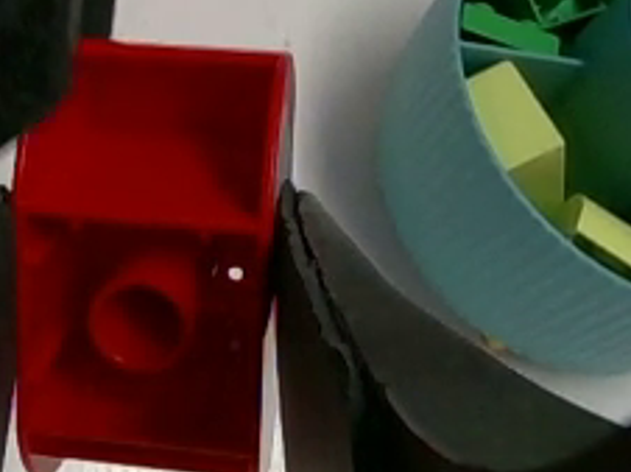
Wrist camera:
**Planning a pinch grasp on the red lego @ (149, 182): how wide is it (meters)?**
0.030

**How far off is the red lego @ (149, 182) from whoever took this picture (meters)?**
0.132

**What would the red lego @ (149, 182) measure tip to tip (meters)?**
0.052

